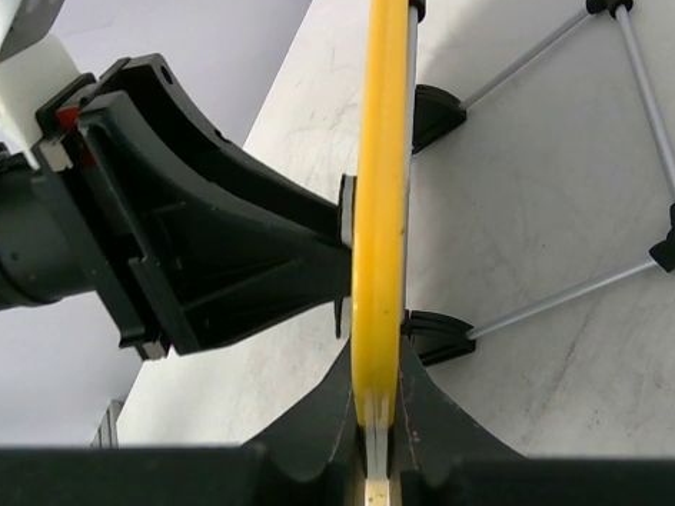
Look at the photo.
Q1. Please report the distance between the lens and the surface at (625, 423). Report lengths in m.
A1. 0.180

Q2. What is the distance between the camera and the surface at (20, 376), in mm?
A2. 751

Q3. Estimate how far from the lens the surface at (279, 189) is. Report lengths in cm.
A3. 24.6

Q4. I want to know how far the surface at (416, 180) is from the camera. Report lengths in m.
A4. 0.353

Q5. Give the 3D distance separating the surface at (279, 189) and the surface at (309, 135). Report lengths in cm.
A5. 31.4

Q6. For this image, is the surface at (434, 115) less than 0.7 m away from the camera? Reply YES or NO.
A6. YES

